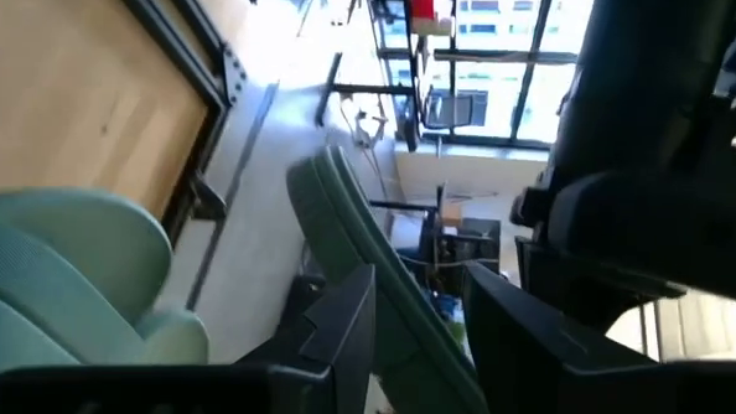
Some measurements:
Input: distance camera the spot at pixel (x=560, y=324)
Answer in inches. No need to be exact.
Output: I'd estimate 3 in.
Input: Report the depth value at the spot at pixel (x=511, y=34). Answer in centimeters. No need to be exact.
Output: It's 408 cm away.
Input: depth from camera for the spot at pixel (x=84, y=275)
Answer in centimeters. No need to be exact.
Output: About 18 cm.
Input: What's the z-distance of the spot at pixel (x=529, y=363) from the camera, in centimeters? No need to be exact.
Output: Depth: 7 cm.
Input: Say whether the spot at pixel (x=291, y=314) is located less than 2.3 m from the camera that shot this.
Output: No.
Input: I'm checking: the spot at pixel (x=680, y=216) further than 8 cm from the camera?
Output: Yes.
